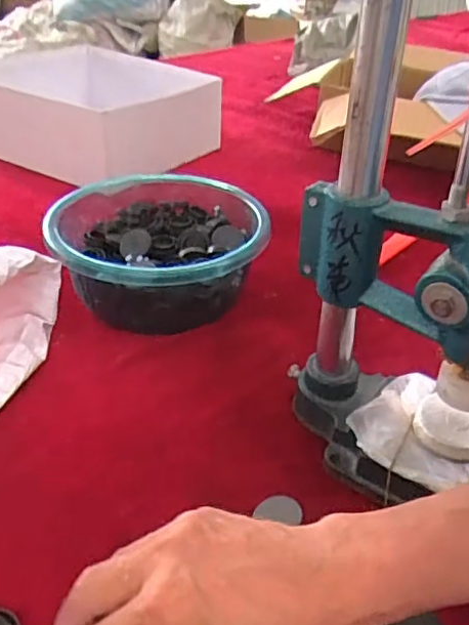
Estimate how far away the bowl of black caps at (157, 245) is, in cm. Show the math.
Endpoints: (42, 236), (270, 236)
Actual span ≈ 23.6 cm
Span in the image = 270 − 42 = 228 px
Focal length ≈ 580 px
Depth = focal length × actual span ÷ span in the image = 580 × 23.6 ÷ 228 = 60.0 cm
